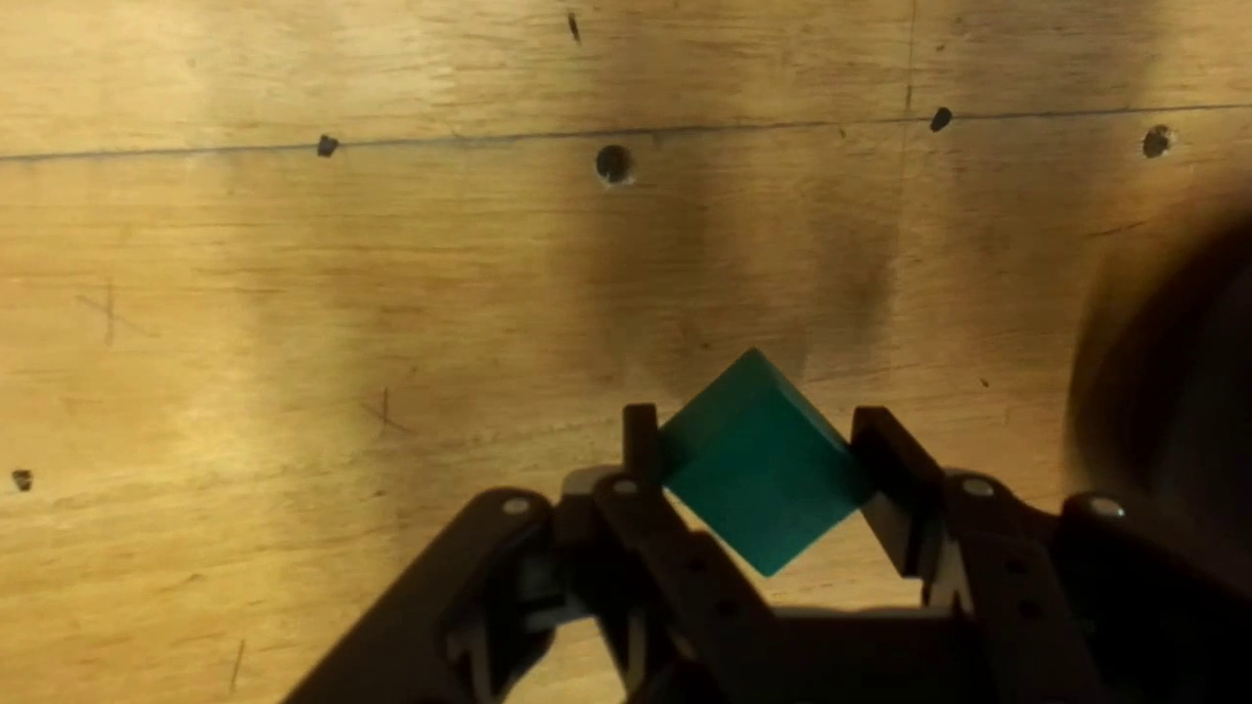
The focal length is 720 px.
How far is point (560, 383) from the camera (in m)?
0.194
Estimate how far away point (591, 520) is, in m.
0.122
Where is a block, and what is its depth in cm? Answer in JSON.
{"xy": [767, 480], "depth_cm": 14.7}
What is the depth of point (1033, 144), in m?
0.198
